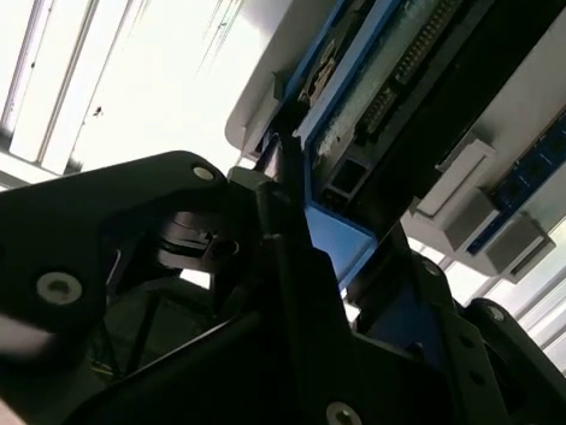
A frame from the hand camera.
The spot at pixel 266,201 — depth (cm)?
10.9 cm
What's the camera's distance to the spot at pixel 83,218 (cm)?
7.9 cm
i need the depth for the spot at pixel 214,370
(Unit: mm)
71 mm
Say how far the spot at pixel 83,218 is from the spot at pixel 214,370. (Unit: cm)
3.3 cm
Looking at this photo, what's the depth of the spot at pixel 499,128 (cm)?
26.3 cm
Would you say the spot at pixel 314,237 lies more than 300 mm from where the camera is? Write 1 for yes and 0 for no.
0
